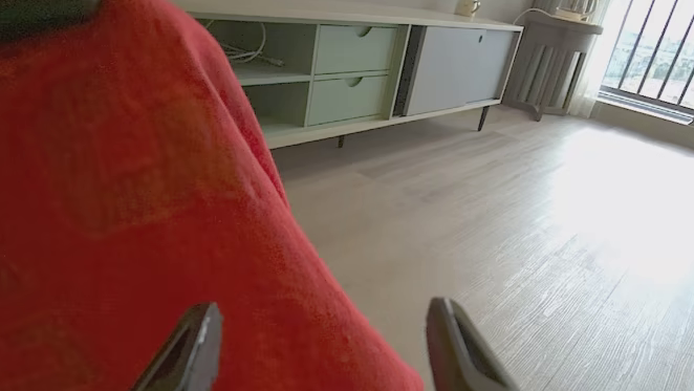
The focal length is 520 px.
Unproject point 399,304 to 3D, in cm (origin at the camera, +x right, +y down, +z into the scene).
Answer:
(11.6, 24.2, 114.1)

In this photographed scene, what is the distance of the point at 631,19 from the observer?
3.455 meters

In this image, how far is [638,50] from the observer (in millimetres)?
3471

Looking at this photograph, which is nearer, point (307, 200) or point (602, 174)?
point (307, 200)

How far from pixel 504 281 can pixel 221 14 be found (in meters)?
0.942

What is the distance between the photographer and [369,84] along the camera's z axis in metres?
1.787

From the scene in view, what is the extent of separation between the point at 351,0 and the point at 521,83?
1531mm

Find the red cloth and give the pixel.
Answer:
(88, 202)

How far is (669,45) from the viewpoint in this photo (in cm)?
338.4

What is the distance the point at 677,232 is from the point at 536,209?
1.705 feet

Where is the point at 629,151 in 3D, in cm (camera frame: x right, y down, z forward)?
(151.2, -23.1, 288.4)

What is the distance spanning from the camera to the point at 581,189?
2.118m

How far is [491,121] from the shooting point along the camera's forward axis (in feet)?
9.700

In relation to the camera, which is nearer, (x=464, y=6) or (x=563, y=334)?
(x=563, y=334)

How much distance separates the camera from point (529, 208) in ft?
6.026

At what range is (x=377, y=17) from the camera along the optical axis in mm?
1661

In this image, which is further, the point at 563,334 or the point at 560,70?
the point at 560,70

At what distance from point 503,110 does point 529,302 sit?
2217 mm
